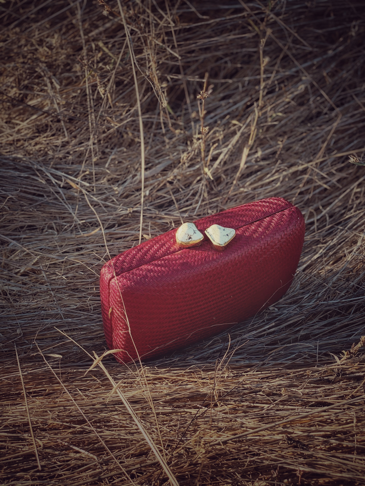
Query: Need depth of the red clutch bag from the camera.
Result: about 44.8 cm
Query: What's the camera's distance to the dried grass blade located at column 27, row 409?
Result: about 40.8 cm
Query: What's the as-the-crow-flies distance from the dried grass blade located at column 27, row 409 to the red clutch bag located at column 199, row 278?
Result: about 19.5 cm
